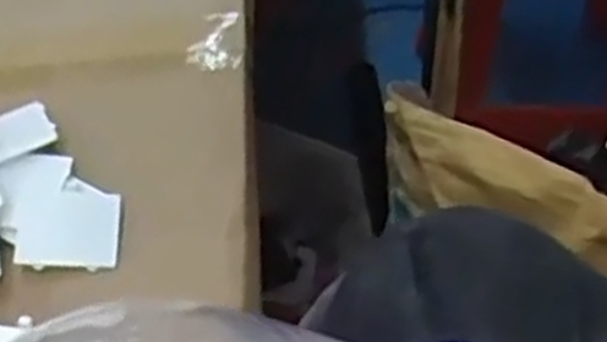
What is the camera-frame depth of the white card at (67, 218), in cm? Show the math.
Edges: (17, 226), (120, 225)
Real size parallel to the image plane ≈ 6.0 cm
Size in the image = sqrt((120 - 17)^2 + (226 - 225)^2) = 103 px
Focal length ≈ 970 px
Depth = focal length * real size / size in the image = 970 * 6.0 / 103 = 56.5 cm
